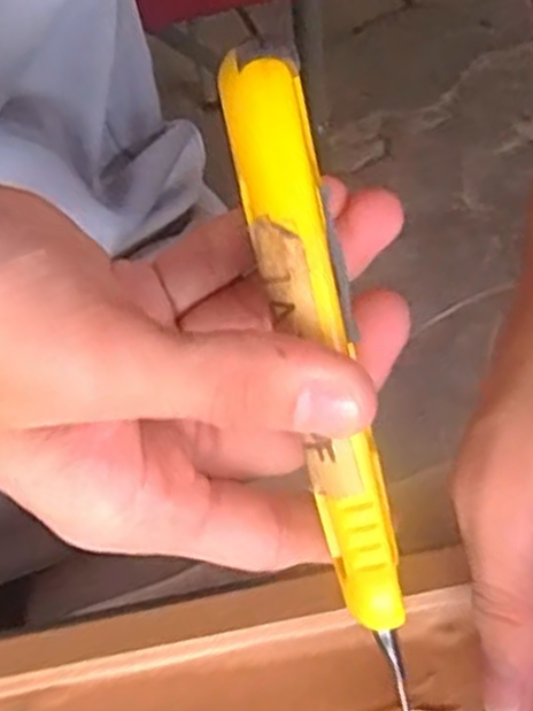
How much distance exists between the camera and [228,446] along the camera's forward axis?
209 millimetres

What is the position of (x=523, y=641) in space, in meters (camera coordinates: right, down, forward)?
(0.057, 0.063, 0.191)

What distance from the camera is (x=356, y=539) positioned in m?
0.189

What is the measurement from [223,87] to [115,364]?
6.7 centimetres

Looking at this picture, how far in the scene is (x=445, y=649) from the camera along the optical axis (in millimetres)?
223

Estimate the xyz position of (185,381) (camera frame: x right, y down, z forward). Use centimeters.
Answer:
(-1.5, 0.5, 16.5)

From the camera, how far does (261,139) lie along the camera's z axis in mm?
181

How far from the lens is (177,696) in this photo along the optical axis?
0.740 ft

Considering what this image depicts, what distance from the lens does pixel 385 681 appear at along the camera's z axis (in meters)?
0.221

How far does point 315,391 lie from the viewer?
0.172 meters

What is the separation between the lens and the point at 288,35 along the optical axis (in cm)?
81.5

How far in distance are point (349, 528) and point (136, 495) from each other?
4.6 centimetres

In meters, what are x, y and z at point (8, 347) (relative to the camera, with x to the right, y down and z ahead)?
(-0.044, -0.001, 0.158)

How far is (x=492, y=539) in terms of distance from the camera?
0.626ft
